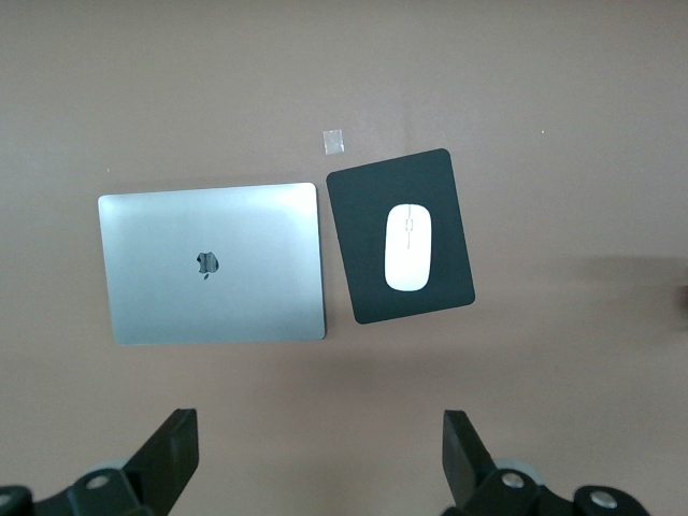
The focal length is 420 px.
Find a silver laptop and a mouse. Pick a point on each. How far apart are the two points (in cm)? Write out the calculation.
Silver laptop: at (216, 263), depth ≈ 56.3 cm
Mouse: at (410, 223), depth ≈ 54.4 cm
Gap in the image plane ≈ 26.4 cm
Depth gap = 56.3 − 54.4 = 1.9 cm
Distance = √(gap in the image plane² + depth gap²) = √(26.4² + 1.9²) = 26.5 cm
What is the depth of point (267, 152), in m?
0.55
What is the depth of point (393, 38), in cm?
52.1
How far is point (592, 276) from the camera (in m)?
0.54
